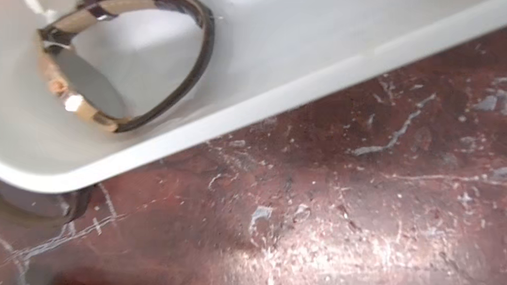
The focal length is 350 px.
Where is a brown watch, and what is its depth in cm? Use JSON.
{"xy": [97, 103], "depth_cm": 15.1}
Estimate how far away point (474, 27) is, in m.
0.074
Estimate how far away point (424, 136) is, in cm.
14.2
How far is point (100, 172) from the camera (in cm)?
10.7
